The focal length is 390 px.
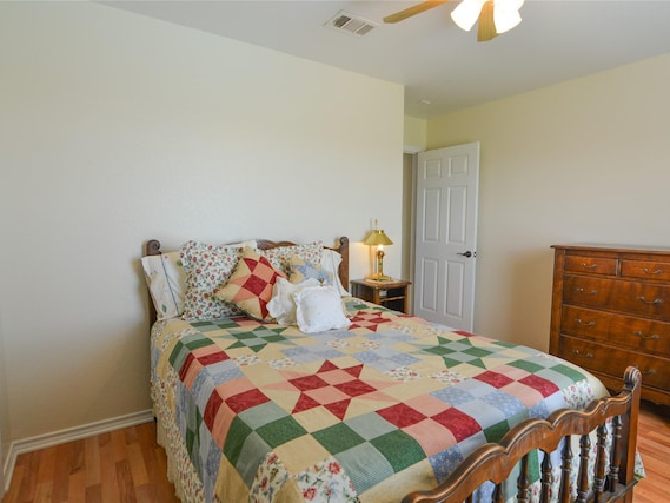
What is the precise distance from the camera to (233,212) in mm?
2731

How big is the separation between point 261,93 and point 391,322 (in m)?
1.85

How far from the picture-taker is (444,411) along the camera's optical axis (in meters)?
1.16

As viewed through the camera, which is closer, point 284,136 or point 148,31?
point 148,31

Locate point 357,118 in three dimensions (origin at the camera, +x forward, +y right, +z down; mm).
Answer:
(3272, 190, -1123)

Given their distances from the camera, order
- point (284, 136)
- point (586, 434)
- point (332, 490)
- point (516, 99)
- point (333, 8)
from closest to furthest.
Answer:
point (332, 490) → point (586, 434) → point (333, 8) → point (284, 136) → point (516, 99)

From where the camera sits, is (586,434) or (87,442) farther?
(87,442)

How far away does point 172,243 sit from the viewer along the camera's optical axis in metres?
2.51

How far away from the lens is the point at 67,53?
2182 mm

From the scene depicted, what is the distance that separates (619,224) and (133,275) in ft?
11.5

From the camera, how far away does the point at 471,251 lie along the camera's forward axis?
3.90m

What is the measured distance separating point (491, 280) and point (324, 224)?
1.91m

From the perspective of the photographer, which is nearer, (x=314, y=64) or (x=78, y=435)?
(x=78, y=435)

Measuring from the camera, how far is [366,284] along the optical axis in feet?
10.6

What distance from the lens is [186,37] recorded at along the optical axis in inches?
98.1

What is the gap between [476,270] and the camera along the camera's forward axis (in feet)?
13.2

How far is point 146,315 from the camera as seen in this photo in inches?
97.2

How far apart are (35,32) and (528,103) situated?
3638 mm

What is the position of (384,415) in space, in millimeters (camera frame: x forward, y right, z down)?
(1141, 146, 482)

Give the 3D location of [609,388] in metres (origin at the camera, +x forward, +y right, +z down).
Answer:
(2.65, 1.90, 0.95)

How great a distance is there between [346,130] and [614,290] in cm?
227

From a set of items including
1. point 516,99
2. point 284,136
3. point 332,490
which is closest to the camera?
point 332,490

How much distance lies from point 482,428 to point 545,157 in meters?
3.02
